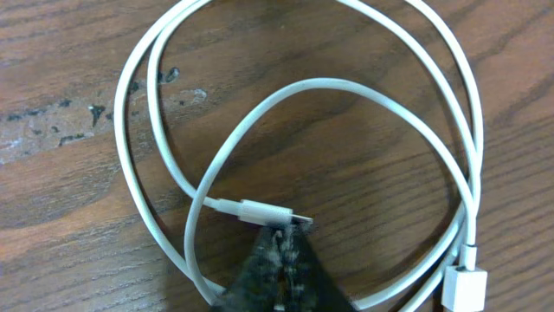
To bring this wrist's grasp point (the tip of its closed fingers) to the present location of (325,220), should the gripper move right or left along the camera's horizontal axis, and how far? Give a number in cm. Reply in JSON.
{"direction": "right", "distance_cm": 1.8}

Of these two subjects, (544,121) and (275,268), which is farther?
(544,121)

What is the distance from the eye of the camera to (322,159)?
4.07 inches

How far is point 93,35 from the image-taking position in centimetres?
10.2

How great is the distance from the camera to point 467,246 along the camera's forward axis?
101 mm

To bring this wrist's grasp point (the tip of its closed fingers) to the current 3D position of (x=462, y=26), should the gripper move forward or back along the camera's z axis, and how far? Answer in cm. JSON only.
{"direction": "forward", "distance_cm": 1.9}

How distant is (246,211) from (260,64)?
0.05m

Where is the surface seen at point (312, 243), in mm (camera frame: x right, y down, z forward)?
(14, 31, 100)

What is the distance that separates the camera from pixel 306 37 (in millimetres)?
108

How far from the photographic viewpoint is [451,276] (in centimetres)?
10.0

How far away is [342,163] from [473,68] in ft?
0.22

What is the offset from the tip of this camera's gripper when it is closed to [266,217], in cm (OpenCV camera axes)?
(-0.3, -1.3, 0.4)

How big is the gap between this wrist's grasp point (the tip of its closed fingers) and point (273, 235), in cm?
0.8

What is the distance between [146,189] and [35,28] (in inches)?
2.82

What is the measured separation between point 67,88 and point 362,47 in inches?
4.35

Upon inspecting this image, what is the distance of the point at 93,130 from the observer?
9.9cm

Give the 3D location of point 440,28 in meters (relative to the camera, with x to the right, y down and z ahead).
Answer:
(0.066, -0.051, 0.111)

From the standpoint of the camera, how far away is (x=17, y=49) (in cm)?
10.0

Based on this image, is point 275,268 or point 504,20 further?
point 504,20

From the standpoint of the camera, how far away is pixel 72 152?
0.319 ft

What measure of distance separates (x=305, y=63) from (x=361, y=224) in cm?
6.3

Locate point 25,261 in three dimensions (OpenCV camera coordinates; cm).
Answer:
(-8.3, 3.5, 9.2)

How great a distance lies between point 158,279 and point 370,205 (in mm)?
78

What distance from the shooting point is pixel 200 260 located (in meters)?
0.10
